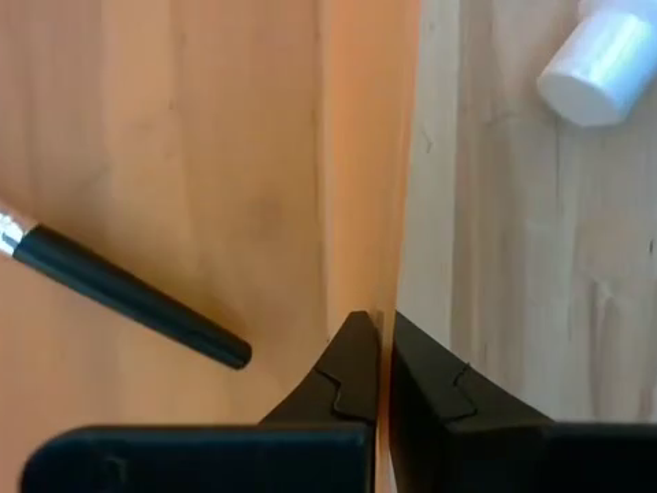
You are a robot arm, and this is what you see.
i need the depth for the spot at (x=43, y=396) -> 14 centimetres, roughly.
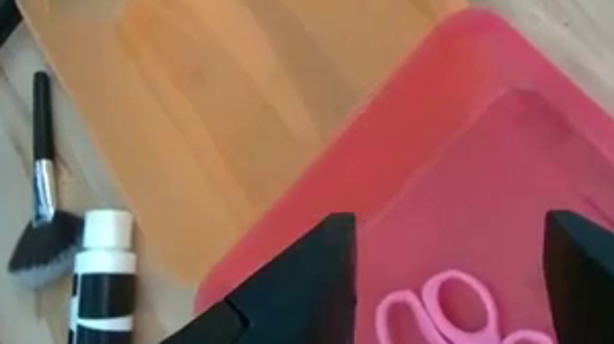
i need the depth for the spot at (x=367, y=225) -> 34 centimetres, roughly.
